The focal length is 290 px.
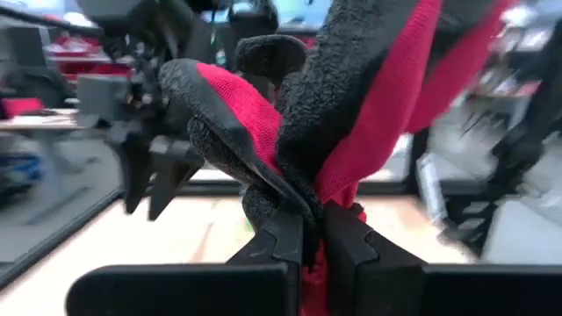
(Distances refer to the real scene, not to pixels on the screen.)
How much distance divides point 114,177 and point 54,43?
102.36 inches

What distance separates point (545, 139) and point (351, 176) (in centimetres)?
74.1

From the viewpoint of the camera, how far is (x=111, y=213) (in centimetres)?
61.4

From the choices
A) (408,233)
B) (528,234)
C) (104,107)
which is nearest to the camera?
(104,107)

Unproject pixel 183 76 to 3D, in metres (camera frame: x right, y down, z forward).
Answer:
(-0.035, -0.029, 0.099)

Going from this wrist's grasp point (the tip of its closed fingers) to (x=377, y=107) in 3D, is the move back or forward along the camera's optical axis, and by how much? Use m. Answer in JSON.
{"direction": "back", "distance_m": 0.025}

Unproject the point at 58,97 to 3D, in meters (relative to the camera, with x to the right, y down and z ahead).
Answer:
(-2.435, -0.678, 3.043)

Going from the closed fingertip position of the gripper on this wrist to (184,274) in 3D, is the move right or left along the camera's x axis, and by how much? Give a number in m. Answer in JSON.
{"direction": "left", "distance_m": 0.022}

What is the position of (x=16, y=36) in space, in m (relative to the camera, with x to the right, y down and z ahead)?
(-3.396, -1.579, 3.590)

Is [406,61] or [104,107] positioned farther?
[104,107]

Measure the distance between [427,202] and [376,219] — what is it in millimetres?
124

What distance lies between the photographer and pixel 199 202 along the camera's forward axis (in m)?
0.667

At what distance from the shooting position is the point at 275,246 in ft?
0.218

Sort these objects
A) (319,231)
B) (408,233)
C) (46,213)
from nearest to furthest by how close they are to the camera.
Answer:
(319,231)
(408,233)
(46,213)

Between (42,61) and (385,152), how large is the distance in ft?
17.211

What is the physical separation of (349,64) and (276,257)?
5.7cm

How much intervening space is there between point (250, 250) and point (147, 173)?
0.911ft

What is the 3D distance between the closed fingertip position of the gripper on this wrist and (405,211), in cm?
58.9

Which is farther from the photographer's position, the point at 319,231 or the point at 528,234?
the point at 528,234

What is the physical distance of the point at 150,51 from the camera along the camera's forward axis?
25.3cm

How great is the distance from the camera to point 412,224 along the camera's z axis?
22.86 inches

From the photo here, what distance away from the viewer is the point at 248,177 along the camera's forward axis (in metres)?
0.105

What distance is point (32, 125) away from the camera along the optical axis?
1.860m

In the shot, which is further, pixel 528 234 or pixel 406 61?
pixel 528 234

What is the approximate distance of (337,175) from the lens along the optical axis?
9.4cm

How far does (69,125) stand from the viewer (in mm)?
1859

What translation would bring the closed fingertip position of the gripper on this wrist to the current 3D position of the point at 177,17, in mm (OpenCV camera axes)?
(-101, -141, 132)
